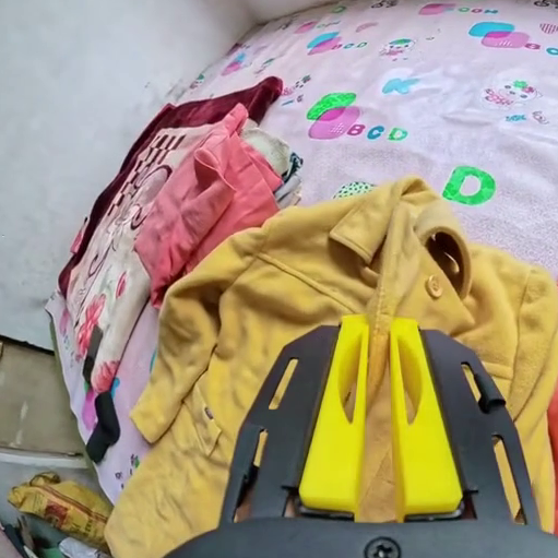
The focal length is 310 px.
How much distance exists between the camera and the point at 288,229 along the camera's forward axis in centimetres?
55.5

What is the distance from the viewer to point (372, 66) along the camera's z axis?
85.6 centimetres

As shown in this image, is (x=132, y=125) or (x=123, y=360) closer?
(x=123, y=360)

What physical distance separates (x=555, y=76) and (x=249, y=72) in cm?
138.8

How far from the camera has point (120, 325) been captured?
0.970 m

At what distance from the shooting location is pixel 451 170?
0.526 meters

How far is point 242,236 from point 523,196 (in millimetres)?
528

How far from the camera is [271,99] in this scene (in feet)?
3.452

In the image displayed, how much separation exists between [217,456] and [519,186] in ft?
2.518

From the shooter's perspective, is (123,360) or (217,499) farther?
(123,360)

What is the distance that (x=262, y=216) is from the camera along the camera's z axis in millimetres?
656

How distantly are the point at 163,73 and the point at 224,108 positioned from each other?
1.006m

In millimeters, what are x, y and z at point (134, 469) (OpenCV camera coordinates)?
(-447, 507, 744)

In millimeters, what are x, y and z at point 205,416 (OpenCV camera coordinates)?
(-159, 266, 581)

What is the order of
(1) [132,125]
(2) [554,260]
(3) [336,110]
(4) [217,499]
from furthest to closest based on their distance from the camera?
1. (1) [132,125]
2. (3) [336,110]
3. (4) [217,499]
4. (2) [554,260]

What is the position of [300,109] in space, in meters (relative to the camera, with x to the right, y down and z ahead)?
(0.043, -0.554, 0.939)

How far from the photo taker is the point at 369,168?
2.137ft

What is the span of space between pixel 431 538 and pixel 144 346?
97.7 centimetres

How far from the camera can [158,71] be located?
1.748 m

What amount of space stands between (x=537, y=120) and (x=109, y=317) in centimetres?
137.7

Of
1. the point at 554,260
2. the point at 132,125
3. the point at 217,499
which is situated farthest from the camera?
the point at 132,125

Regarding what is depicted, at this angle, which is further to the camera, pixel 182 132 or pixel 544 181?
pixel 182 132

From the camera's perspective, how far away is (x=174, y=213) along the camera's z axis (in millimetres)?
699
